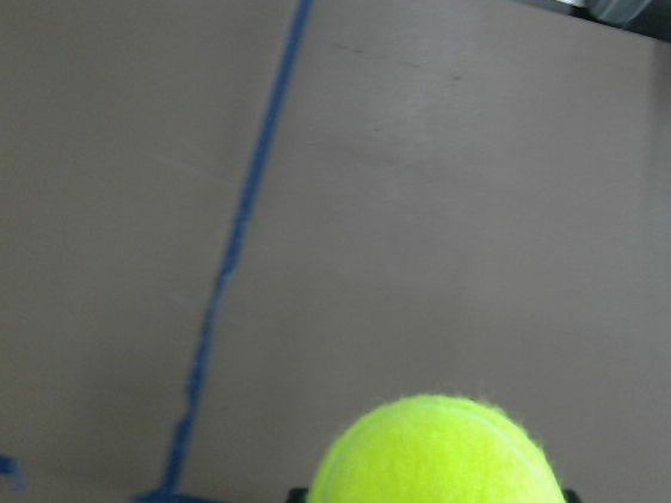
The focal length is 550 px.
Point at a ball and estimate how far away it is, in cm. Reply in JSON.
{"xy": [473, 436], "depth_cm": 15.7}
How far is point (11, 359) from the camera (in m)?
0.336
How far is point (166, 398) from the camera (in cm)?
34.0
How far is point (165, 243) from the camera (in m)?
0.363
